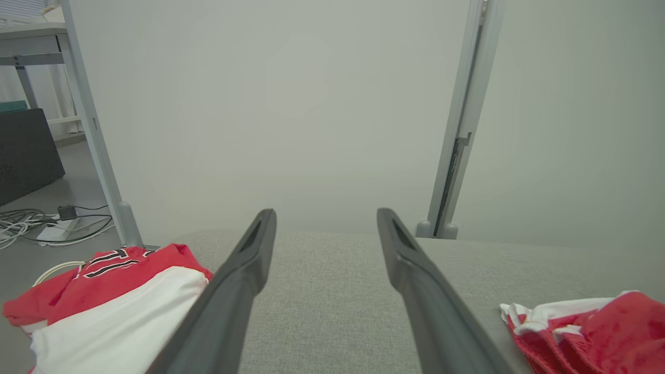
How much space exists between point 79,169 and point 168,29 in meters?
2.05

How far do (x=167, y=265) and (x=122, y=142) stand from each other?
66.4 centimetres

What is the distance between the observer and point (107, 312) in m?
0.21

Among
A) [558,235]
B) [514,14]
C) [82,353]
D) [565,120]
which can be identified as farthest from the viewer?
[558,235]

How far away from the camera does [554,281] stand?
0.33 meters

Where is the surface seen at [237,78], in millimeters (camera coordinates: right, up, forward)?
(-241, 305, 636)

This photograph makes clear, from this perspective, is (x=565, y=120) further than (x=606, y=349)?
Yes

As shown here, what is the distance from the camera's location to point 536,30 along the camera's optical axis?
1.760 feet

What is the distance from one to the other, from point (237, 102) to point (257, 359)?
615mm

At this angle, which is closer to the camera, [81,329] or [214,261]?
[81,329]

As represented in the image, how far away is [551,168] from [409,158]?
37.2 centimetres

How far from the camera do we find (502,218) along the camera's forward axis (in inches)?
28.60

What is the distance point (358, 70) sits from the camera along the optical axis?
2.007 feet

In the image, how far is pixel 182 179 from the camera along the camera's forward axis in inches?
30.07

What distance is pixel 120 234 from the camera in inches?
36.13

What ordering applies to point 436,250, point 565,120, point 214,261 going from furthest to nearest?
point 565,120, point 436,250, point 214,261

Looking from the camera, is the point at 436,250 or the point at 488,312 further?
the point at 436,250

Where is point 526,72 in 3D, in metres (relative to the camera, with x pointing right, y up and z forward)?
(0.447, 0.292, 0.572)

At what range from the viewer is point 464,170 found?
0.68 m

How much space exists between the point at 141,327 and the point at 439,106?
27.14 inches

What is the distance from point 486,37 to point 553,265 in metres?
0.50

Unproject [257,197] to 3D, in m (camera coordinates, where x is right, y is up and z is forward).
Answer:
(-0.227, 0.003, 0.770)

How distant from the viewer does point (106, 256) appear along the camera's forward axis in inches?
11.88
